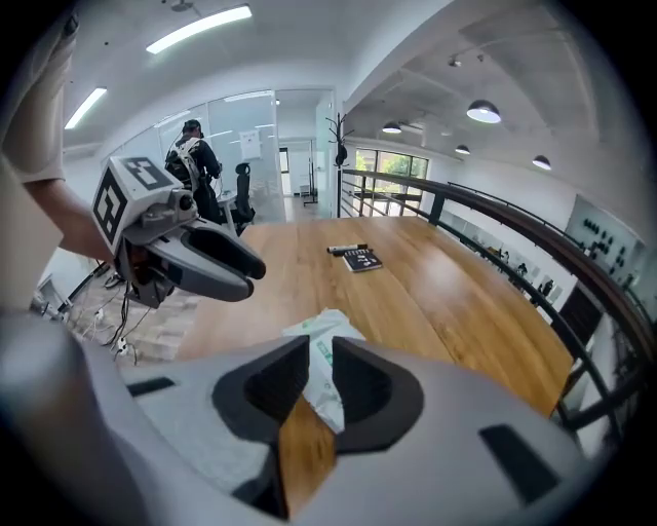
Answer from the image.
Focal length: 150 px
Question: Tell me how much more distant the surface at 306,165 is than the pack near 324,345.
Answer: about 13.6 feet

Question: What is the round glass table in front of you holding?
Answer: The table isn't round glass; it has a straight-edged wooden top, with a white and green packet and some small dark items on it.

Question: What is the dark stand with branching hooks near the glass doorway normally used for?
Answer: It is normally used for hanging up coats, hats or bags.

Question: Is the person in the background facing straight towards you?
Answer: No, the person in the background is turned away from you.

